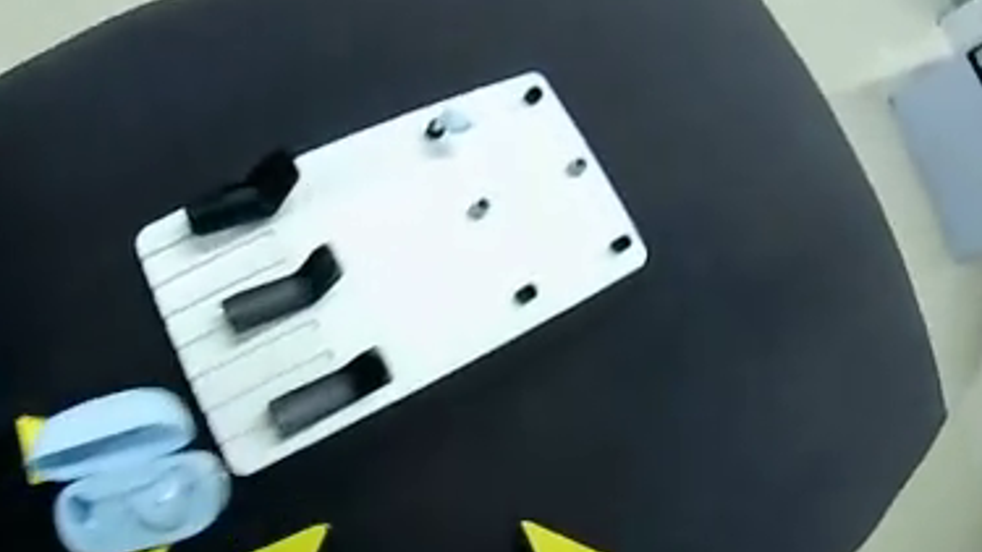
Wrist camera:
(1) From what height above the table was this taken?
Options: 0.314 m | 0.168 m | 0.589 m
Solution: 0.314 m
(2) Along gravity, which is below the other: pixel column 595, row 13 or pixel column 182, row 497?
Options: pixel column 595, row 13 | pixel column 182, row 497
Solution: pixel column 595, row 13
